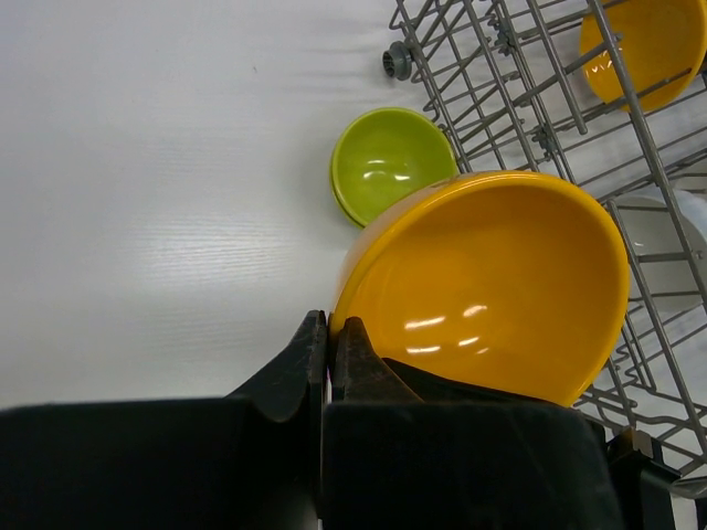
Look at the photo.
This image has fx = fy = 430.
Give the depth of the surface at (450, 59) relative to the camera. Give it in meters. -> 0.443 m
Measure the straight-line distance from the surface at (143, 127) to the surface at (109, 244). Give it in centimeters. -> 11.1 cm
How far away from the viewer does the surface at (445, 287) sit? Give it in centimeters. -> 17.9 cm
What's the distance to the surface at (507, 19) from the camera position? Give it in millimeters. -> 390 mm
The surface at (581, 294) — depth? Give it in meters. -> 0.162 m
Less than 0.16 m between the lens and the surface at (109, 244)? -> no
